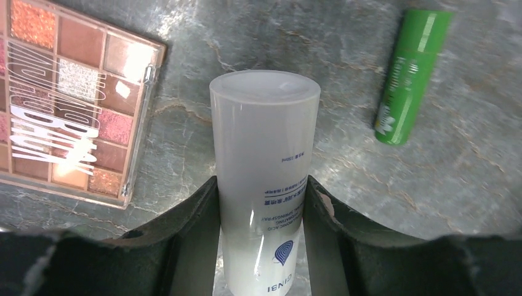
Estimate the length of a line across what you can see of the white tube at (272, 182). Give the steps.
Physical span ≈ 4.0 cm
Opposite edges: (217, 182), (306, 182)
Span in the image = 306 − 217 = 89 px
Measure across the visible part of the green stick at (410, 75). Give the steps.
Physical span ≈ 2.1 cm
Opposite edges: (388, 68), (428, 81)
Span in the image = √((428 − 388)² + (81 − 68)²) = 42 px
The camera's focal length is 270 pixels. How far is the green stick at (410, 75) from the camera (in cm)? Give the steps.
Depth = focal length × physical span ÷ span in the image = 270 × 2.1 ÷ 42 = 13.5 cm
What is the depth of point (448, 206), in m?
0.20
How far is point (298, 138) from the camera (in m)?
0.10
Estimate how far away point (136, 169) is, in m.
0.16
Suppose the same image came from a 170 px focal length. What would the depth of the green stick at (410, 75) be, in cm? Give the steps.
Depth = focal length × physical span ÷ span in the image = 170 × 2.1 ÷ 42 = 8.5 cm
